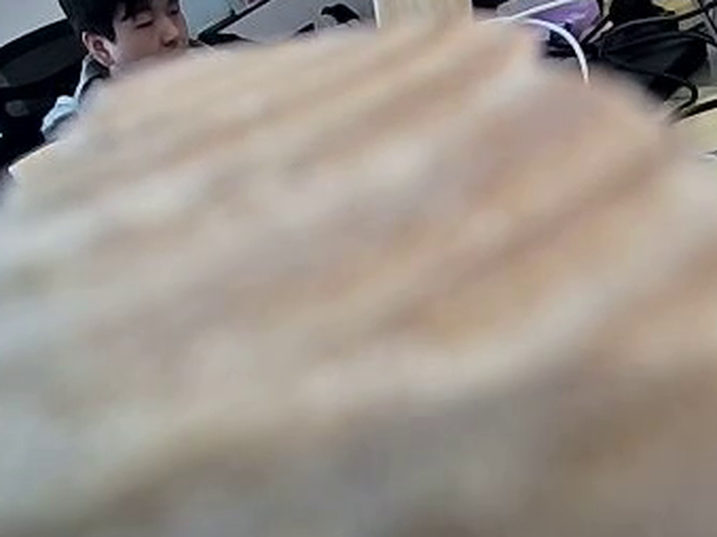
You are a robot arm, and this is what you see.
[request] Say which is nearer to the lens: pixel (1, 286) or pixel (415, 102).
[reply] pixel (1, 286)
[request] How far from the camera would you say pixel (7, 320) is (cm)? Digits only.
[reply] 6.5
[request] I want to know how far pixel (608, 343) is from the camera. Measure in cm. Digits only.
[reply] 6.2
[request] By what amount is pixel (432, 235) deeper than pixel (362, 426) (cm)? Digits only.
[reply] 2.2
